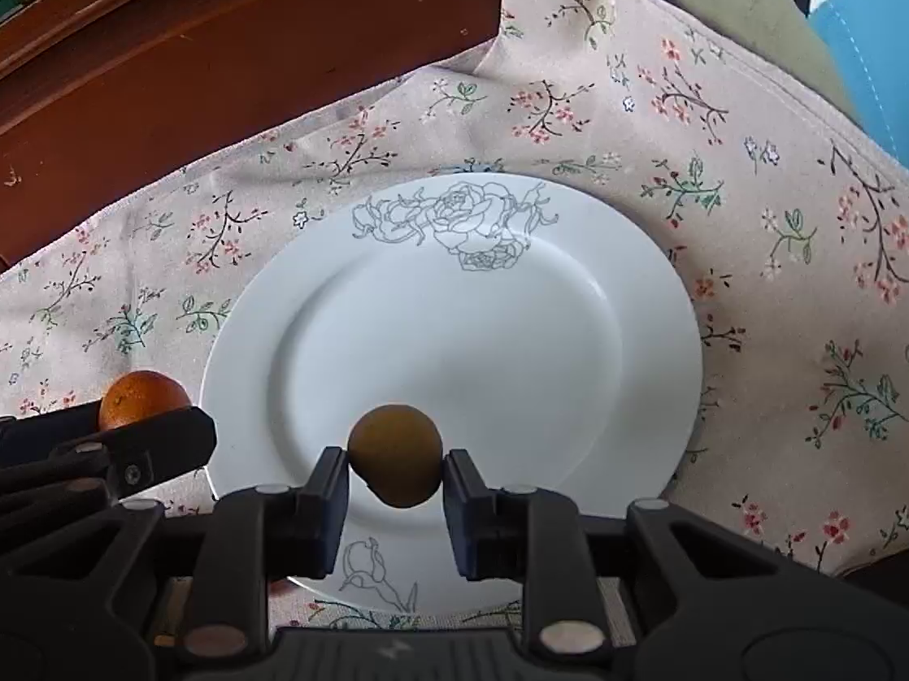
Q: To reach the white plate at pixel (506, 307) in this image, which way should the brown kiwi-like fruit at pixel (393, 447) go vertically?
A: Up.
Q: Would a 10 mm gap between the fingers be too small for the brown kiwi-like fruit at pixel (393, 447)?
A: Yes.
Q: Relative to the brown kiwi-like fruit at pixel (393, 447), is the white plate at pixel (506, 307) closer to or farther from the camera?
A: Farther.
